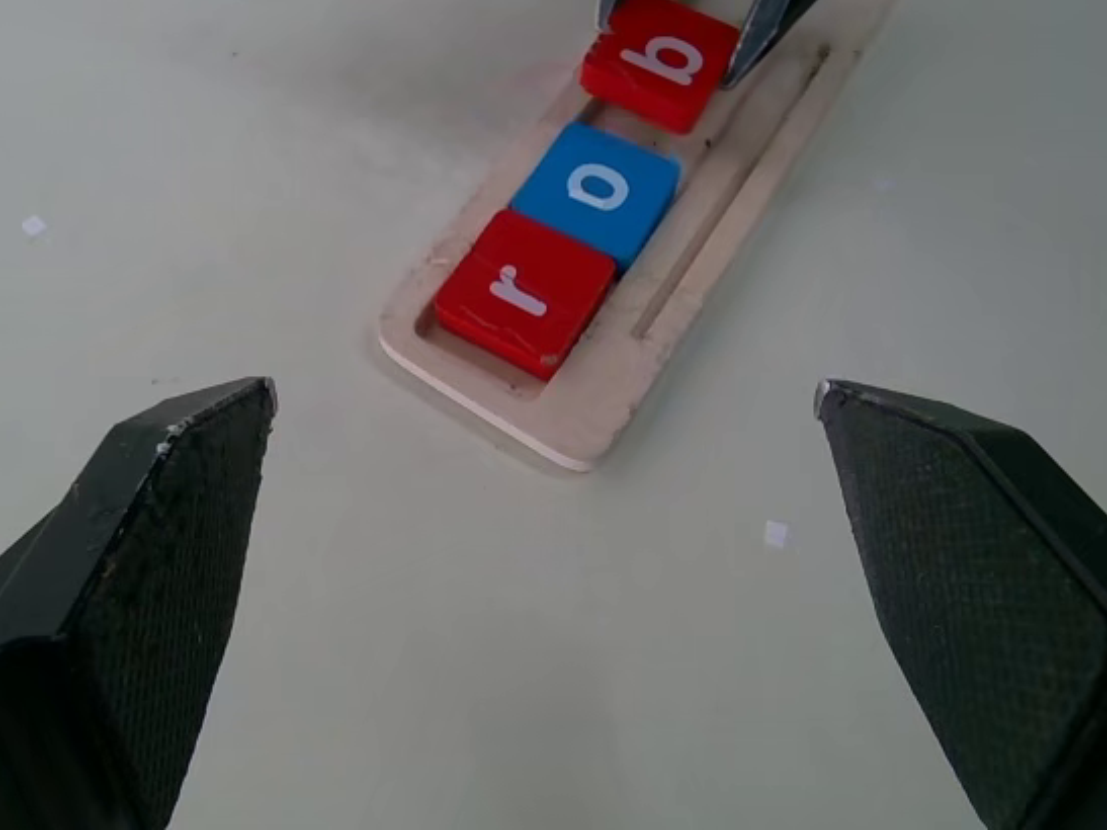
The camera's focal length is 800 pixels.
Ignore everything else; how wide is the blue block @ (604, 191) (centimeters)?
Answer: 3.1 cm
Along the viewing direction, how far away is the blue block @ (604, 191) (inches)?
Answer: 7.3 in
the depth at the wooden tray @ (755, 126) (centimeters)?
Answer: 20.0 cm
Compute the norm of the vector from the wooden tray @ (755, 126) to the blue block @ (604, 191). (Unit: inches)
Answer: 1.9 in
